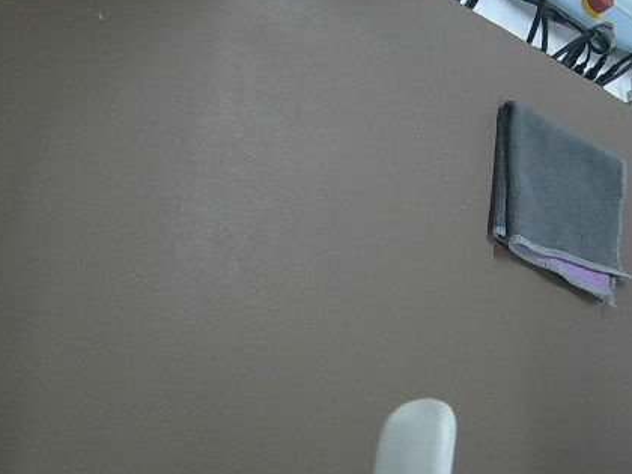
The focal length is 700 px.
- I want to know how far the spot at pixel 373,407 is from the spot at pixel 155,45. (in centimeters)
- approximately 23.1 cm
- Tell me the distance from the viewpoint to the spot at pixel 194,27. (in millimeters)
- approximately 410 mm
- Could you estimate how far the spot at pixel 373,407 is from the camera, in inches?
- approximately 15.1 in
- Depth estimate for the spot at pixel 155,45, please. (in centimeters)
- approximately 39.2 cm
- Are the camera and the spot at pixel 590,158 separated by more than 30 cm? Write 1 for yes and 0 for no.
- 1
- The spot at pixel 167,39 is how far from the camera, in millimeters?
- approximately 397 mm
